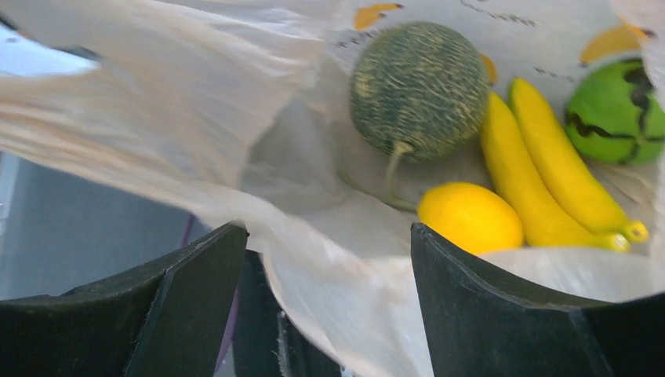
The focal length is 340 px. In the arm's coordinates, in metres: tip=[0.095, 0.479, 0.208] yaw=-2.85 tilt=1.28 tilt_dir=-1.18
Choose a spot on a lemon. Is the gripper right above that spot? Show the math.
Lemon: at (467, 214)
Spot straight below the gripper: (398, 281)
Gap right in the image ≈ 0.066 m
Gap up in the image ≈ 0.042 m
Image right, in the arm's axes = (cos(yaw), sin(yaw)) = (cos(-2.85), sin(-2.85)) = (-0.958, -0.287)
Image up, in the arm's axes = (-sin(yaw), cos(yaw)) = (0.287, -0.958)
Move = gap right · image right + gap up · image up = 0.066 · (-0.958, -0.287) + 0.042 · (0.287, -0.958) = (-0.051, -0.059) m
Target = tip + move = (0.095, 0.479) + (-0.051, -0.059) = (0.044, 0.420) m
Distance to move = √((-0.051)² + (-0.059)²) = 0.078 m
Lined up (within 0.02 m)? 0.078 ≥ 0.02, so no
